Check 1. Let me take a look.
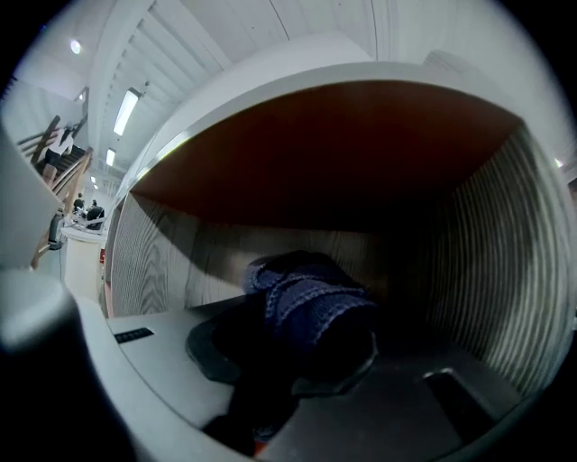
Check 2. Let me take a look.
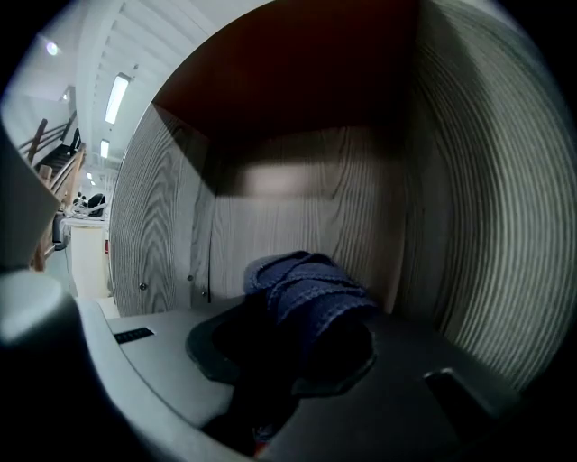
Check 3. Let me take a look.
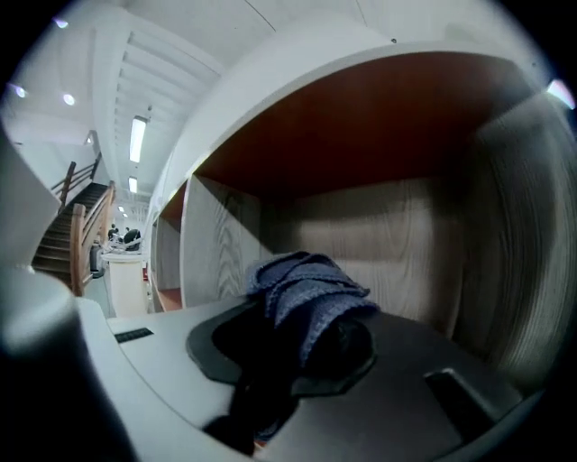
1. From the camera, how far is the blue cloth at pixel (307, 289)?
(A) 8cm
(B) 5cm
(A)
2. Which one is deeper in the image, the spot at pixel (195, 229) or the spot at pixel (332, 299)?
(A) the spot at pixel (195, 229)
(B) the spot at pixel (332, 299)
(A)
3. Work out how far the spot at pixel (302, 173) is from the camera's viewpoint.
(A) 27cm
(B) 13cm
(B)
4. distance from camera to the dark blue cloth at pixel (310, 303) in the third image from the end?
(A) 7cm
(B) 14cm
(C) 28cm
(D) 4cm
(A)
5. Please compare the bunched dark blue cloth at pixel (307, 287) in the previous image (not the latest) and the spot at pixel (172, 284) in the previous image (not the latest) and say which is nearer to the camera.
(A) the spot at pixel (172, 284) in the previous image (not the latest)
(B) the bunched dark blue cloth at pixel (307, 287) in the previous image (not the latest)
(B)
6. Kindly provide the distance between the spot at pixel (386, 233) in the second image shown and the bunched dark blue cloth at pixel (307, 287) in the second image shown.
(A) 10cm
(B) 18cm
(A)
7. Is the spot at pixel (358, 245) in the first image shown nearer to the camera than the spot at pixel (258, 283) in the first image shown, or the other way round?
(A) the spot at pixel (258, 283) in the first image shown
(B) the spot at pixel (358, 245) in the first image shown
(A)
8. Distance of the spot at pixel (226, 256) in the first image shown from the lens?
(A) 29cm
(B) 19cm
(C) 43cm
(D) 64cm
(B)
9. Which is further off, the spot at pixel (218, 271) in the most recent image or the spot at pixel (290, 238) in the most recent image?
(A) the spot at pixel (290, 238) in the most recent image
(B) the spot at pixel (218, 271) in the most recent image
(A)
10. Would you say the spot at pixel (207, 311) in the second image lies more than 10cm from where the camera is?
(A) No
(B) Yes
(A)
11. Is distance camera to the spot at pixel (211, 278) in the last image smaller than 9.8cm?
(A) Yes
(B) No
(B)
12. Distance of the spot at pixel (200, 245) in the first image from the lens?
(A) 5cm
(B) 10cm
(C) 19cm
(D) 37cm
(C)
